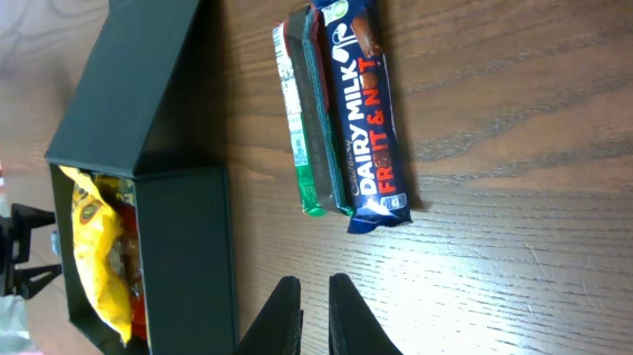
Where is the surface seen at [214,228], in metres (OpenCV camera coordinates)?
(-0.085, 0.043, 0.302)

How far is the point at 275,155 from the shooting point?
271 mm

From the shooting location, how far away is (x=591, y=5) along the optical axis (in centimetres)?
14.6

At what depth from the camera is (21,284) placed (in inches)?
20.42

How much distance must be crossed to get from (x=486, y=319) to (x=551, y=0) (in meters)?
0.16

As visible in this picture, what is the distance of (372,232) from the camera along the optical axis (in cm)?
22.8

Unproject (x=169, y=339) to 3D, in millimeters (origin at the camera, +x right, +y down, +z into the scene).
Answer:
(-114, 126, 279)

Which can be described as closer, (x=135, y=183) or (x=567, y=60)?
(x=567, y=60)

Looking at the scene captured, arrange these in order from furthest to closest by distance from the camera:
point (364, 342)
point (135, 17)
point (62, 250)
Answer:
point (62, 250)
point (135, 17)
point (364, 342)

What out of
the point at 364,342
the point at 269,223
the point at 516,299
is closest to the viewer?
the point at 364,342

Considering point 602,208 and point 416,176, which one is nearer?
point 602,208

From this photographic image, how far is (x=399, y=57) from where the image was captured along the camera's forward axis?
0.654ft

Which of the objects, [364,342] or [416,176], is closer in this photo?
[364,342]

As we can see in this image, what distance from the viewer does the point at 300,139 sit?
226 millimetres

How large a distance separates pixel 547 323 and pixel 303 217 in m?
0.15

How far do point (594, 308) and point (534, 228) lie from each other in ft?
0.13

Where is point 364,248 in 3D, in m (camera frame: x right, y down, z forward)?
(0.031, 0.045, 0.233)

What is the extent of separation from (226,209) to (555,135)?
24.1 cm

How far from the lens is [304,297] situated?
0.895ft

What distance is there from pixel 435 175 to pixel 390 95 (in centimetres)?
5.1

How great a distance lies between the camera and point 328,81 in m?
0.22

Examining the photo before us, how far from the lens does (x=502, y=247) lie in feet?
0.59

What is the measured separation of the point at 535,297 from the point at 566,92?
9.6 cm
